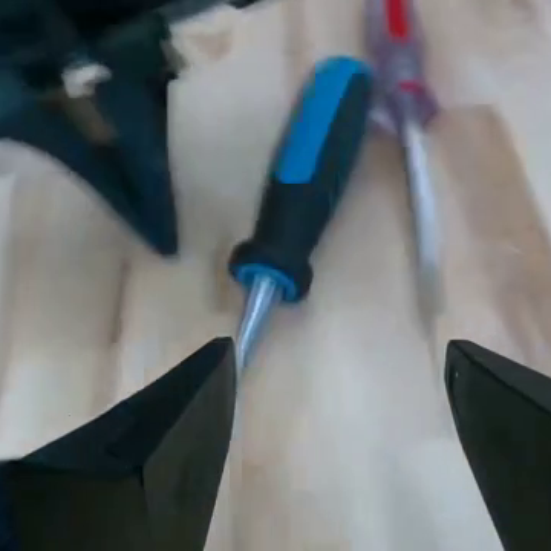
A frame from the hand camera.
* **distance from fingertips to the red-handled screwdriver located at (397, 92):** 8 in
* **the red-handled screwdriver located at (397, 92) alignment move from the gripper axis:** right 2 in and up 2 in
